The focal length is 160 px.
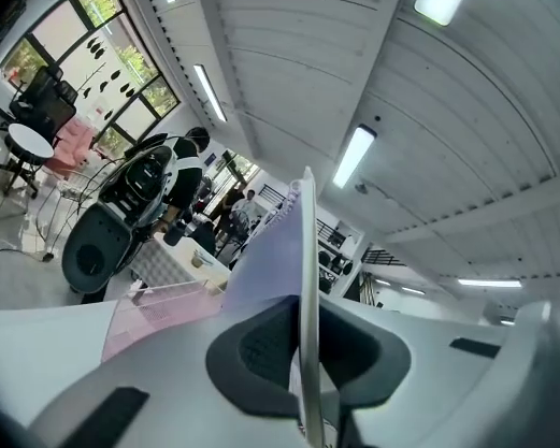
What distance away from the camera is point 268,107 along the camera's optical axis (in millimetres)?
2263

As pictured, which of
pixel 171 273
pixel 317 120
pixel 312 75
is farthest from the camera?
pixel 317 120

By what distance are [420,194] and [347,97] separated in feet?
5.169

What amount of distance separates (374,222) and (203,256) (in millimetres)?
3334

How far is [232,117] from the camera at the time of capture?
126.13 inches

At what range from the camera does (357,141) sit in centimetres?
134.2

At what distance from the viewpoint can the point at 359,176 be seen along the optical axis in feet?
7.589

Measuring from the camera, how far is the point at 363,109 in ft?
4.299

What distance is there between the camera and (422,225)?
2.096 metres

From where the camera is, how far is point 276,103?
2.061 meters

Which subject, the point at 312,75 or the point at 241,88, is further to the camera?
the point at 241,88

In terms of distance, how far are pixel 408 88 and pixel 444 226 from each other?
1904mm

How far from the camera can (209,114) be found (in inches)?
146.34

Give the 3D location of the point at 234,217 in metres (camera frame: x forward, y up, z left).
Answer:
(3.897, 0.153, 1.089)

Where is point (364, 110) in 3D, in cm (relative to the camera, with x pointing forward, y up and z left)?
(131.8, 119.1, -84.2)

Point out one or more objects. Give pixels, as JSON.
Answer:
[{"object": "organizer", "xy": [155, 311]}, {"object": "notebook", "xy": [268, 260]}]

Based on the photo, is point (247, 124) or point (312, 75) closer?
point (312, 75)

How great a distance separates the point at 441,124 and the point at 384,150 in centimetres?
74.2
